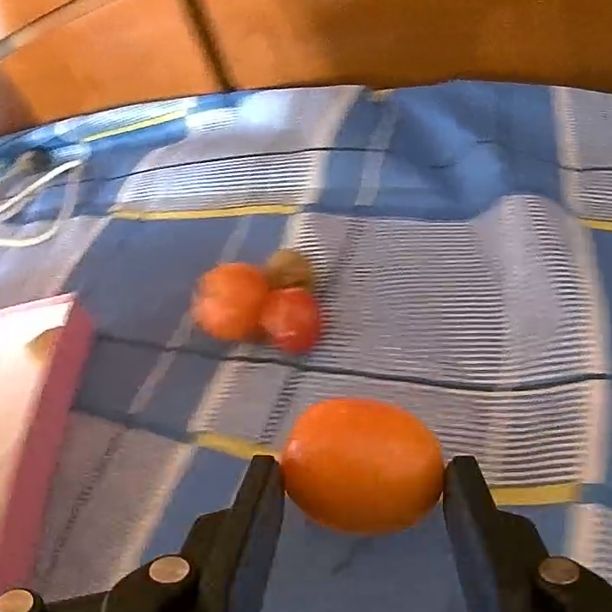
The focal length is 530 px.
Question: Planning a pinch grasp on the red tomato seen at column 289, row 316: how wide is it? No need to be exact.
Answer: About 3 centimeters across.

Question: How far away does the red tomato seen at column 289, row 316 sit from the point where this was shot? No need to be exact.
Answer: 23 centimeters from the camera.

